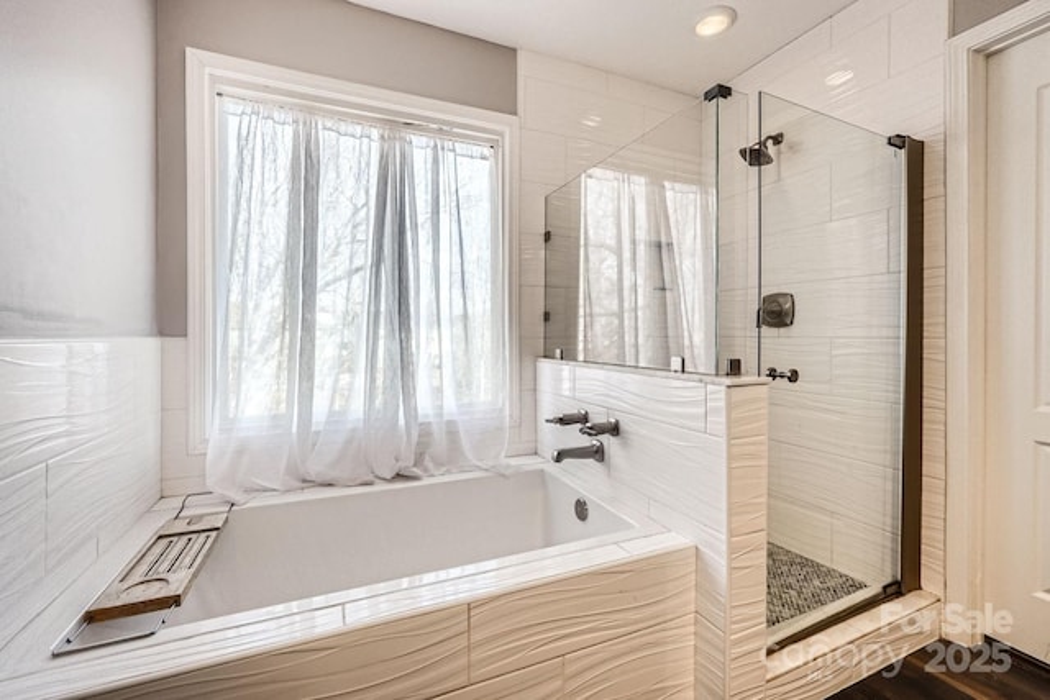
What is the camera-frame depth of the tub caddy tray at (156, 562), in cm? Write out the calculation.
Edge pixels: (84, 621), (227, 512)
True size across the line of sight ≈ 42.4 cm
Apparent size = √((227 − 84)² + (621 − 512)²) = 180 px
Focal length ≈ 440 px
Distance = focal length × true size ÷ apparent size = 440 × 42.4 ÷ 180 = 103.6 cm
